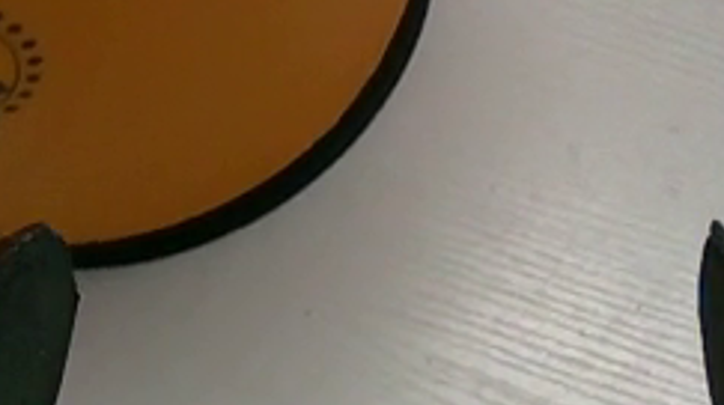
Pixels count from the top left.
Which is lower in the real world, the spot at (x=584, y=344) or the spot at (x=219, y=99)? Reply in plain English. It's the spot at (x=584, y=344).
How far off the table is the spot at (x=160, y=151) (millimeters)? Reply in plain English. Its height is 61 mm.
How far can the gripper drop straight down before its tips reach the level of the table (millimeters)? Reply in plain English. The tips are 214 mm up.
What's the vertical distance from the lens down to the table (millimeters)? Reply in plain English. It's 354 mm up.
